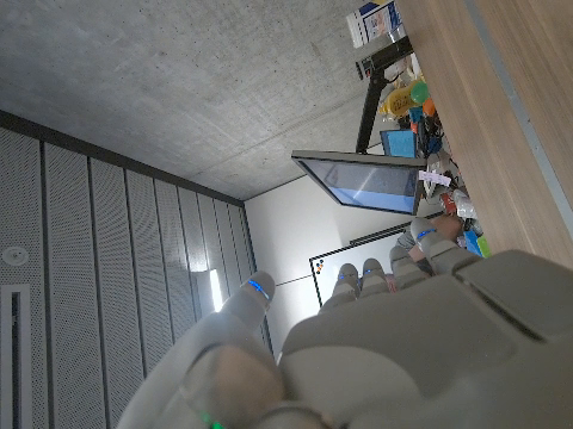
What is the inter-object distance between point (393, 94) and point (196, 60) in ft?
2.810

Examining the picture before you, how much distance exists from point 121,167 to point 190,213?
0.548m

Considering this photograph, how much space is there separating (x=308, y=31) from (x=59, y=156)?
4.332 feet

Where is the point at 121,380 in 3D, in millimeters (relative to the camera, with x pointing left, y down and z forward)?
(796, 746, 1317)

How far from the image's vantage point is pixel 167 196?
6.416ft

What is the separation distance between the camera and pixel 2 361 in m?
1.010

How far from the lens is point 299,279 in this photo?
250.7 cm

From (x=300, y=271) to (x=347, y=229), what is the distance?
586 mm

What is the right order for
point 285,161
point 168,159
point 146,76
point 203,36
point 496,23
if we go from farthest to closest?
1. point 285,161
2. point 168,159
3. point 146,76
4. point 203,36
5. point 496,23

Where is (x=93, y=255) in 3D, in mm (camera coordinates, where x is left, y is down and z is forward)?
(957, 194, 1397)

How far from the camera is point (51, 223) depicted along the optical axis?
1285mm

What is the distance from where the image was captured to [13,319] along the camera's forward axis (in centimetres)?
107.3

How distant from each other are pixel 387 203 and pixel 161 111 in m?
1.217

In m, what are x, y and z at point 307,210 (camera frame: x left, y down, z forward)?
(-0.215, -0.033, 2.608)

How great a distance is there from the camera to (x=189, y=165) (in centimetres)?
198.9

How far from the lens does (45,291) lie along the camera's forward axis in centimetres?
118.5

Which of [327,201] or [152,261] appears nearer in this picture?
[152,261]

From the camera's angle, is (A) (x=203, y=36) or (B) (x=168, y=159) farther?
(B) (x=168, y=159)

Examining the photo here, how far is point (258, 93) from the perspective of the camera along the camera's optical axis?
58.83 inches

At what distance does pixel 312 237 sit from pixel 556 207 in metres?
2.322

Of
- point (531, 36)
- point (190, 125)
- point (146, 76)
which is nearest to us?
point (531, 36)

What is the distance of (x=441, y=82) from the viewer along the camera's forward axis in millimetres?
457

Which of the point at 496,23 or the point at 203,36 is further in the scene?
the point at 203,36
